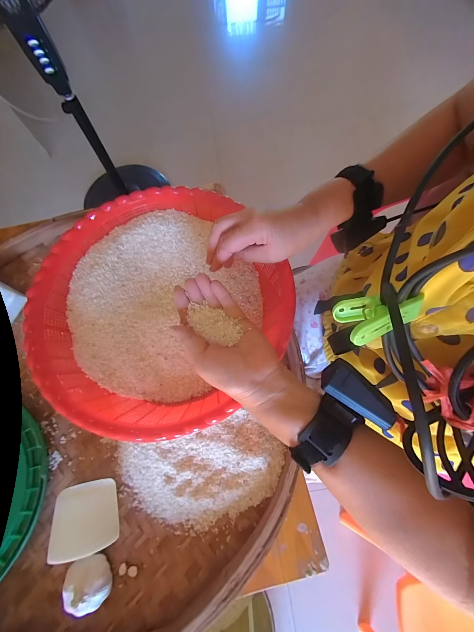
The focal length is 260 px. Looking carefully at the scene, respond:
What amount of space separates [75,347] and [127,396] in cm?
10.7

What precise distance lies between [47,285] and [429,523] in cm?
50.3

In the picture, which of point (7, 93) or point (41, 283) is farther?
point (7, 93)

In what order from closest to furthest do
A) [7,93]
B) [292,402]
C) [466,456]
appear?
[466,456], [292,402], [7,93]

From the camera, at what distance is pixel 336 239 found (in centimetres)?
36.3

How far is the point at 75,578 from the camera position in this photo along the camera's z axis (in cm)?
32.9

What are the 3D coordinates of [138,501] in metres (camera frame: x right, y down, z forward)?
(-0.146, 0.276, 0.382)

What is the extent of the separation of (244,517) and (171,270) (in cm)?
39.2

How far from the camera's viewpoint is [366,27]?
1.977 feet

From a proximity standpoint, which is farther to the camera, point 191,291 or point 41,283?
point 41,283

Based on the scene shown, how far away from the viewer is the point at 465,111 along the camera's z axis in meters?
0.277

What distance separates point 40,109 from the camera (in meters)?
1.017

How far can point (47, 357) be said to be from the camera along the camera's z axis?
1.134 feet

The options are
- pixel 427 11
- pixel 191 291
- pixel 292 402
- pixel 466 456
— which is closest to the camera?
pixel 466 456

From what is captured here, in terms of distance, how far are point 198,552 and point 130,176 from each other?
4.951 ft

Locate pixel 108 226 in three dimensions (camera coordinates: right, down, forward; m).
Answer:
(-0.209, -0.145, 0.416)

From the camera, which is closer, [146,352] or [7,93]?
[146,352]

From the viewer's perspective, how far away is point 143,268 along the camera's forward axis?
42.1 centimetres

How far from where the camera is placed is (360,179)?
306 mm

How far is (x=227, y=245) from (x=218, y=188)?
1.018ft

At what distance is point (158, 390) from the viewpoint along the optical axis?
395 millimetres

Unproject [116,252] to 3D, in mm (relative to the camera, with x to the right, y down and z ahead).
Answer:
(-190, -99, 403)

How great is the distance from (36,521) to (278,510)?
1.129 feet
